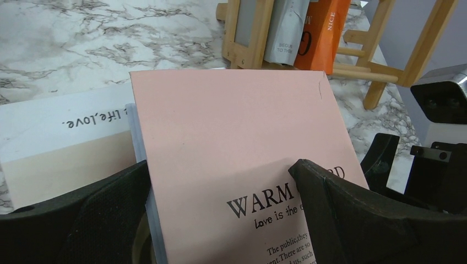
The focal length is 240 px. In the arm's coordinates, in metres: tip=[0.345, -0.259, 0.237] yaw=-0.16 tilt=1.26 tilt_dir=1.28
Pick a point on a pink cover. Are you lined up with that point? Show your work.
Pink cover: pixel (234, 122)
Spot straight below the gripper: (223, 164)
Offset right in the image ≈ 0.000 m
Offset up in the image ≈ 0.020 m
Image right, in the arm's axes = (cos(yaw), sin(yaw)) = (cos(-0.16), sin(-0.16)) = (0.987, -0.159)
Image up, in the arm's axes = (-sin(yaw), cos(yaw)) = (0.159, 0.987)
Move = offset right × image right + offset up × image up = 0.000 × (0.987, -0.159) + 0.020 × (0.159, 0.987) = (0.003, 0.020) m
New position = tip + move = (0.345, -0.259) + (0.003, 0.020) = (0.348, -0.239) m
Distance to move = √(0.003² + 0.020²) = 0.02022 m
Lined up (within 0.02 m)? 0.02022 ≥ 0.02, so no
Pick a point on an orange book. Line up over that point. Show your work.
Orange book: pixel (326, 14)
Spot straight below the gripper: (223, 164)
Offset right in the image ≈ 0.140 m
Offset up in the image ≈ 0.204 m
Image right, in the arm's axes = (cos(yaw), sin(yaw)) = (cos(-0.16), sin(-0.16)) = (0.987, -0.159)
Image up, in the arm's axes = (-sin(yaw), cos(yaw)) = (0.159, 0.987)
Move = offset right × image right + offset up × image up = 0.140 × (0.987, -0.159) + 0.204 × (0.159, 0.987) = (0.171, 0.179) m
New position = tip + move = (0.345, -0.259) + (0.171, 0.179) = (0.516, -0.080) m
Distance to move = √(0.171² + 0.179²) = 0.248 m
Lined up before moving (within 0.02 m)? 0.248 ≥ 0.02, so no
